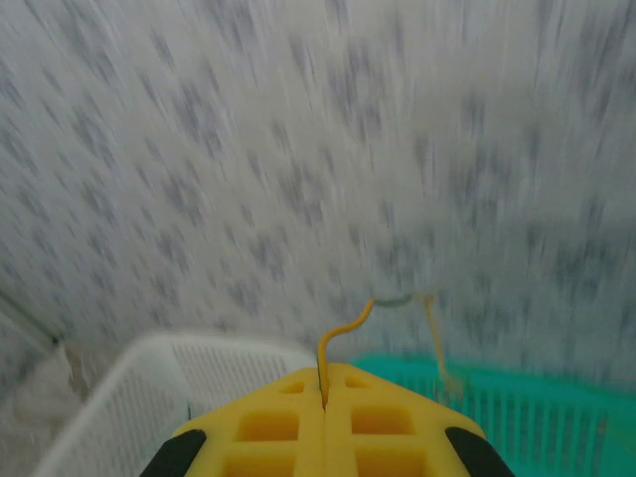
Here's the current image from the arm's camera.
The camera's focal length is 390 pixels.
Give the range difference of the surface at (262,361) relative to the surface at (315,444). Reply in plain English.
About 37.2 cm.
Find which of the surface at (14,240) and the surface at (115,77) lies farther from the camera. Reply in plain English.
The surface at (14,240) is further.
Along the viewing direction, how far away is the surface at (203,164)? Reply in plain English.
I'd estimate 29.2 cm.
What distance is the surface at (573,111) from the camera at? Reply in plain English.
18.0 cm, roughly.
Estimate the distance that separates the surface at (203,164) and the surface at (396,106). Reply in plain English.
Somewhere around 15.4 cm.
What's the camera's distance to the surface at (396,106)? Reply in plain English.
Depth: 20.9 cm.
Between the surface at (14,240) and the surface at (315,444), how far is it? Reply in plain English.
61.9 cm or so.
How far is the surface at (573,111) to the surface at (115,77)? Reply in plain English.
Around 27.7 cm, point to point.
